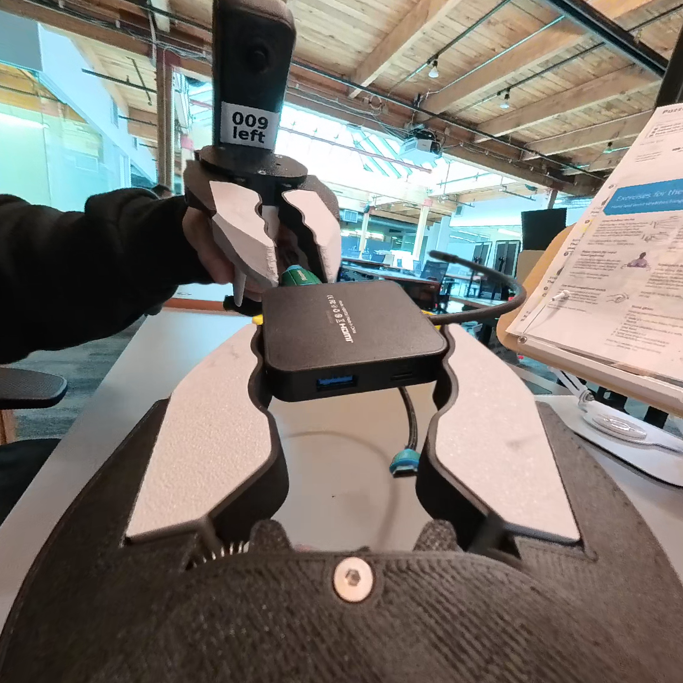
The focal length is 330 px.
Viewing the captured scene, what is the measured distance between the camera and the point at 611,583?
1.99 inches

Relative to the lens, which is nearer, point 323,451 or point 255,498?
point 255,498

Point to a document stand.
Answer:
(630,429)

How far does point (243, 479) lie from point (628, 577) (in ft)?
0.228

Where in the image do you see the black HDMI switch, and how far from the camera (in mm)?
(351,325), 117 mm

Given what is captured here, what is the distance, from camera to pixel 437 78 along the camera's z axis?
4.712 metres

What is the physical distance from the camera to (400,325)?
4.64 inches

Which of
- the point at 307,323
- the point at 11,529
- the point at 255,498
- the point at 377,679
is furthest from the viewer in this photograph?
the point at 11,529

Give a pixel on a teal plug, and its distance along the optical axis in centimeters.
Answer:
(405, 462), 30.8 centimeters

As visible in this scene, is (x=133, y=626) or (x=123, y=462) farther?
(x=123, y=462)

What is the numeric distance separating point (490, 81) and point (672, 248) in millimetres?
5021

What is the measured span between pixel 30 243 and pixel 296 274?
0.283m

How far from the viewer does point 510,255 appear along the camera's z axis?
281.5 cm

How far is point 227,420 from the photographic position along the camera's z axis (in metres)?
0.083

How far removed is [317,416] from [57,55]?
6.231 meters

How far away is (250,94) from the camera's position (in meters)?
0.220

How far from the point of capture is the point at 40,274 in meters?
0.300

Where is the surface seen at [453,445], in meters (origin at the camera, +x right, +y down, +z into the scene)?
(0.026, 0.024, 0.075)

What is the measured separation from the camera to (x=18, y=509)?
0.215 metres

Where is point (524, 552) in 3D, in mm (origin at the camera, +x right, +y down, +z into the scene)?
(31, 37, 55)
